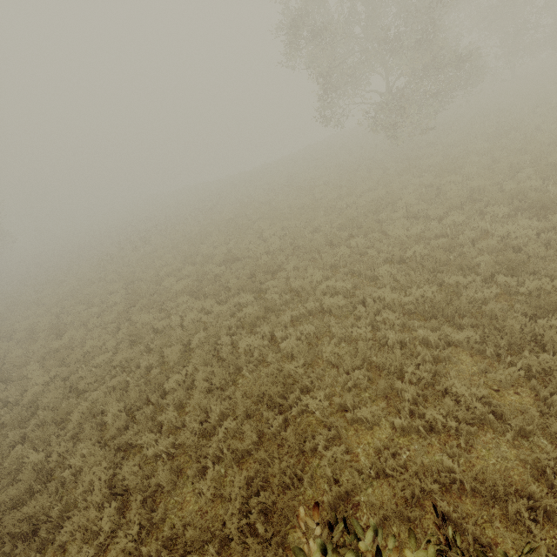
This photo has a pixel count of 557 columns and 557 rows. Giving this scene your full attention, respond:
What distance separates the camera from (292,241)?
12.3 m

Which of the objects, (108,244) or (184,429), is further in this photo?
(108,244)

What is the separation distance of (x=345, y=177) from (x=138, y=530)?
59.4 ft

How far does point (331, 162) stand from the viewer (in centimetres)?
2230

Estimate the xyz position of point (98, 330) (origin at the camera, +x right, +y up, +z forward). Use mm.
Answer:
(-7320, -2109, 11344)

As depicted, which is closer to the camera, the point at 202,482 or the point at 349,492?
the point at 349,492

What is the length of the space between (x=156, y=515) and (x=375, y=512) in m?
3.56

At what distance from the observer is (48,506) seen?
5.22 metres

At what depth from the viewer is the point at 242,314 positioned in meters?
8.18

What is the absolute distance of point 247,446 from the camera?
502 cm

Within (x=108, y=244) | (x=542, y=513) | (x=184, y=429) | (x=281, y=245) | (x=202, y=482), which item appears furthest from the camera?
(x=108, y=244)

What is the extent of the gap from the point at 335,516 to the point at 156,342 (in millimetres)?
7490

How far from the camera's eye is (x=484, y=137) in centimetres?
1427

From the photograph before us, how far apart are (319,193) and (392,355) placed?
12.4 metres

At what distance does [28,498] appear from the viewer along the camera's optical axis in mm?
5809

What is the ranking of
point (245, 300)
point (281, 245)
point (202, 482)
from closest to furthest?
point (202, 482), point (245, 300), point (281, 245)

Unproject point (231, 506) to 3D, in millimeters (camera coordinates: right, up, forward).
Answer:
(-724, -3476, 4254)

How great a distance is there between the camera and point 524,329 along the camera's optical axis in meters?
4.89

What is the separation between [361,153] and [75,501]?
2420cm

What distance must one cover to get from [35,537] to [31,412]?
4843mm

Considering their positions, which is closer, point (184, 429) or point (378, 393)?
point (378, 393)

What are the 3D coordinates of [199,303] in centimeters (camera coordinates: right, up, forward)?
(-280, -88, 991)
